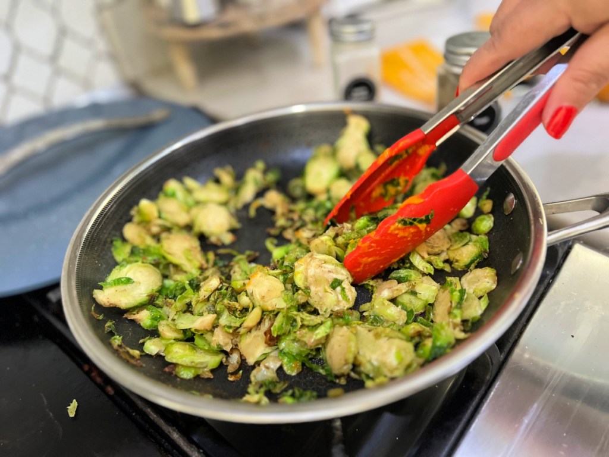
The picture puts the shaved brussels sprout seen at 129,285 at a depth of 36.7 cm.
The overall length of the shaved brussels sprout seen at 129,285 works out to 4.3 cm.
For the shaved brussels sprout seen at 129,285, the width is 2.7 cm.
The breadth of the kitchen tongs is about 5.1 cm.
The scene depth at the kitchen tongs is 33.6 cm.
